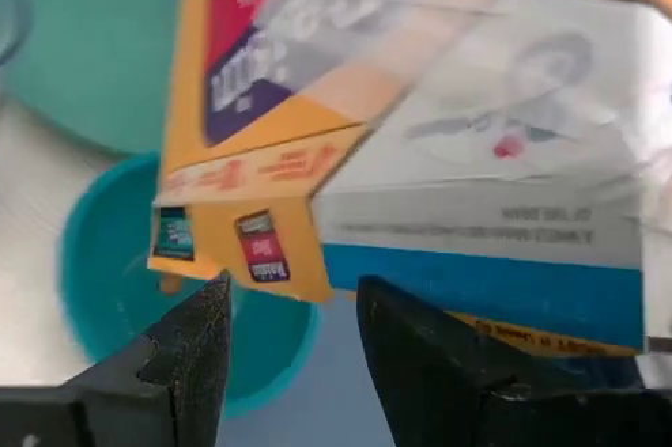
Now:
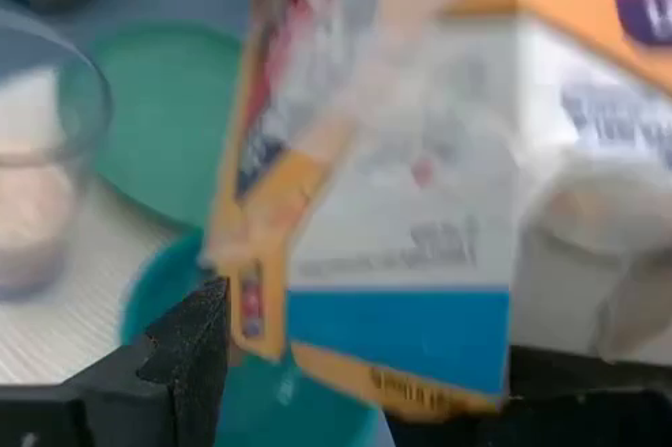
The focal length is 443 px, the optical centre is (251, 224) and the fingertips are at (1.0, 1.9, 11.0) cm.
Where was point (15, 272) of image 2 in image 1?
out of view
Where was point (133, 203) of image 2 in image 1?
[60, 129]
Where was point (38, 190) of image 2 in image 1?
out of view
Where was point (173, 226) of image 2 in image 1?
[108, 153]
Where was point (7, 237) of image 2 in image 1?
out of view
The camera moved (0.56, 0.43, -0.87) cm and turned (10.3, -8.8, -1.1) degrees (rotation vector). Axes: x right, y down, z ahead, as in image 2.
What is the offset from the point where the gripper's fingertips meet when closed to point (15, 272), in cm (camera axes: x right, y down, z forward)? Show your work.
In image 1: out of view, so can't triangulate
Depth by eye: about 23.8 cm
Right of the camera = (x - centre x) * depth / focal length = (15 - 251) * 23.8 / 443 = -12.7 cm
Down from the camera = (y - centre y) * depth / focal length = (272 - 224) * 23.8 / 443 = 2.6 cm
Offset = (right, down, depth) - fingertips = (-12.7, 2.6, 23.8) - (1.0, 1.9, 11.0) = (-13.7, 0.7, 12.8) cm
Between the fingers? no
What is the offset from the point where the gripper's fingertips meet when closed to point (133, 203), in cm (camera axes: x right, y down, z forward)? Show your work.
In image 1: (60, 129)
Lens distortion: small
Without the rotation = (60, 129) rotated by (-10.3, 8.8, 1.1) degrees = (140, 210)
Parallax in x = 140 - 133 = 7 px, too small to triangulate
Depth by eye: about 32.3 cm
Right of the camera = (x - centre x) * depth / focal length = (133 - 251) * 32.3 / 443 = -8.6 cm
Down from the camera = (y - centre y) * depth / focal length = (203 - 224) * 32.3 / 443 = -1.5 cm
Offset = (right, down, depth) - fingertips = (-8.6, -1.5, 32.3) - (1.0, 1.9, 11.0) = (-9.6, -3.4, 21.3) cm
Between the fingers? no
